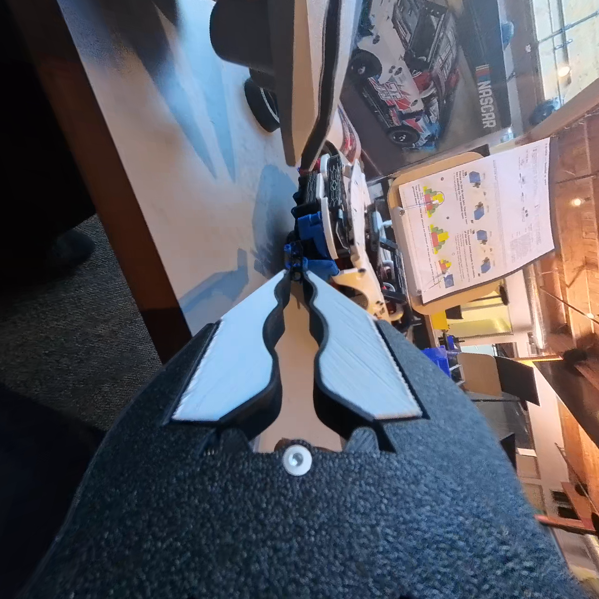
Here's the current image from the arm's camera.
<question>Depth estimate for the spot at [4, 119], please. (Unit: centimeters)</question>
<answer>approximately 17.4 centimeters</answer>
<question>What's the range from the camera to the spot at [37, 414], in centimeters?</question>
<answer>approximately 14.5 centimeters</answer>
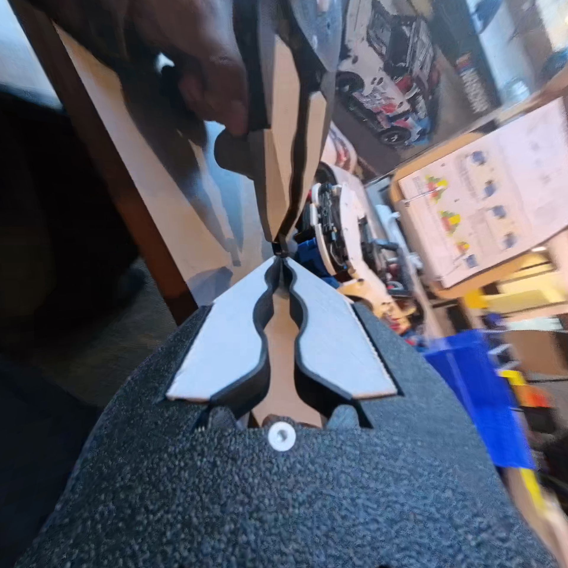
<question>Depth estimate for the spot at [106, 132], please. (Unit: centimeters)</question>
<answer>approximately 14.1 centimeters</answer>
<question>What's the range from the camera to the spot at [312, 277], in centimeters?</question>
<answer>approximately 11.5 centimeters</answer>
